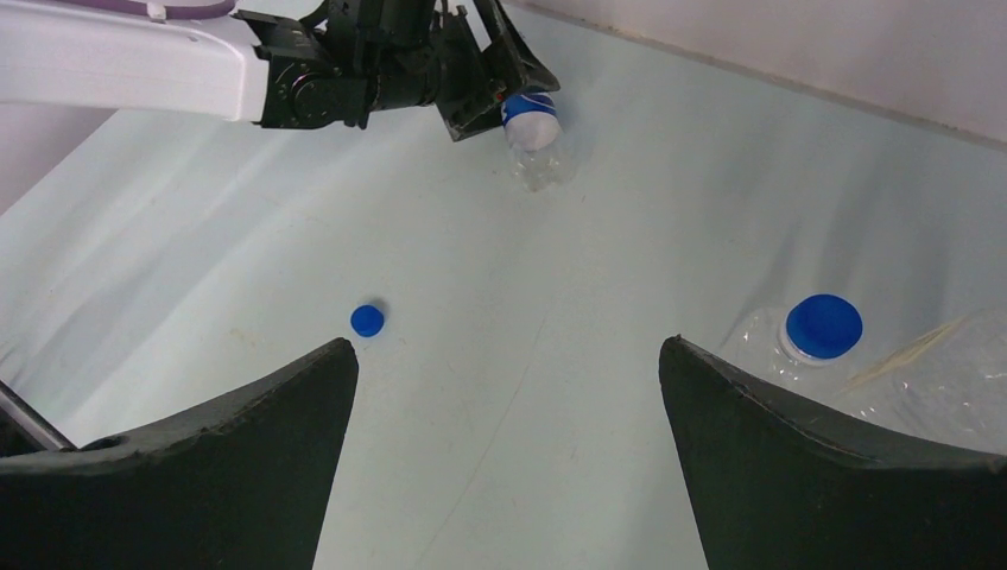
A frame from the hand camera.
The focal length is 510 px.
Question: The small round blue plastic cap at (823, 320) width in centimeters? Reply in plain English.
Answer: Approximately 3.2 centimeters.

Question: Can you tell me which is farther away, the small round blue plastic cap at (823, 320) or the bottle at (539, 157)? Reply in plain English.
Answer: The bottle is the more distant one.

